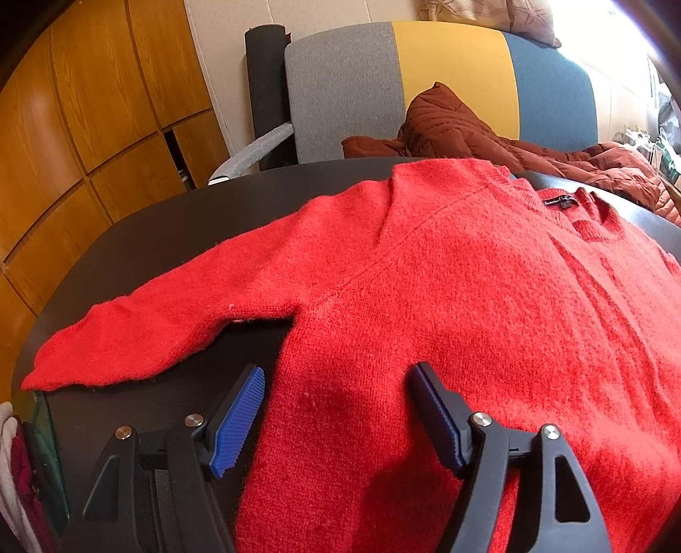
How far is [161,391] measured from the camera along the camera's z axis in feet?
0.445

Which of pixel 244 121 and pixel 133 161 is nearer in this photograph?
pixel 133 161

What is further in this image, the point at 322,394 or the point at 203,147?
the point at 203,147

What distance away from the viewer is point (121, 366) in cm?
14.0

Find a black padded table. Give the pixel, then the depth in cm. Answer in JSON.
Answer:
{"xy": [162, 238], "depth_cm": 29.1}

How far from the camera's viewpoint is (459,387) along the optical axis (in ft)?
0.328

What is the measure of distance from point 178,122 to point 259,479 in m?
1.228

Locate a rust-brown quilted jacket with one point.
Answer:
(490, 136)

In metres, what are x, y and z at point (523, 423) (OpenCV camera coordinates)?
(0.078, 0.054, 0.078)

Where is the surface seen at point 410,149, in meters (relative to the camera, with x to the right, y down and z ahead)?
(0.173, -0.333, 0.513)

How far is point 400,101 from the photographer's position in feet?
2.047

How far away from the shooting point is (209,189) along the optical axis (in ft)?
1.237

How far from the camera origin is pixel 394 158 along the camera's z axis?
1.033 feet

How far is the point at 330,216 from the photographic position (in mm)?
198

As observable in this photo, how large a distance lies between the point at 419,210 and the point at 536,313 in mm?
111

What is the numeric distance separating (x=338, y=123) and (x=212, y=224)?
26.16 inches

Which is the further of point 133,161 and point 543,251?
point 133,161

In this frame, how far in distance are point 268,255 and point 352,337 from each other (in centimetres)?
9.5

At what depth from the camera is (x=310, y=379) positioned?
0.111 m

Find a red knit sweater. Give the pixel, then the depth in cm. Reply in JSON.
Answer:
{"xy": [447, 298], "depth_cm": 12.9}
